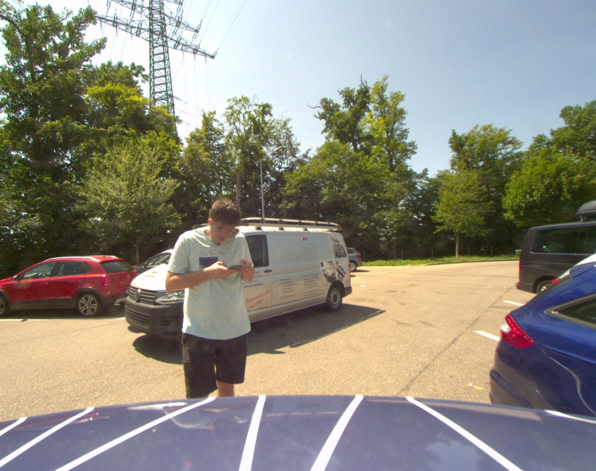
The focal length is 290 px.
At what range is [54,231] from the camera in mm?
17663

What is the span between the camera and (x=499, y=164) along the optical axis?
140 ft

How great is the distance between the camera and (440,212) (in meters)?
29.2

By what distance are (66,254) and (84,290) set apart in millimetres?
16330

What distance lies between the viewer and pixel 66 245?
1878 cm

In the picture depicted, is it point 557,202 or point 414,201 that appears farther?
point 414,201

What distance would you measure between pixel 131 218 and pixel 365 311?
13.5 meters

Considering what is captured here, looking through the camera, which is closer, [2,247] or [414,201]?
[2,247]

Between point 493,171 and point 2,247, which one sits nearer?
point 2,247

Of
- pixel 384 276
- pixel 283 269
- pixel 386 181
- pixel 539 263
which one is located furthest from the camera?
pixel 386 181

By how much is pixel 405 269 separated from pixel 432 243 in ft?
64.5

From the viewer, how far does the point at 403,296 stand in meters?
9.68

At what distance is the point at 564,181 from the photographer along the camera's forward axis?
2687 centimetres

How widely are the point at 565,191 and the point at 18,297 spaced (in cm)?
3523

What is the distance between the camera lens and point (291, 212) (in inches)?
1047

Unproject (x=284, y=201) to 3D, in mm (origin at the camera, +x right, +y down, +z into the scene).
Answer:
(-1466, -3099, 26910)

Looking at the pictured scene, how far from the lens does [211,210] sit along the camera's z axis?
23.5 meters

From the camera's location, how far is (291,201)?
27198 mm

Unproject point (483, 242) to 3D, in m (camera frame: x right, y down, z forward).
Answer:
(22.64, 1.02, 38.83)

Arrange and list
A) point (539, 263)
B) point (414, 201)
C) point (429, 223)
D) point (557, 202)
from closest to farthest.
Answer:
point (539, 263)
point (557, 202)
point (429, 223)
point (414, 201)

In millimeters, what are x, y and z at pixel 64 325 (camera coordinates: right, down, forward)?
(-5518, 2112, 6026)

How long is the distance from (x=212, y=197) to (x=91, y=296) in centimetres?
1905

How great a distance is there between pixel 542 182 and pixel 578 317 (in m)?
33.2
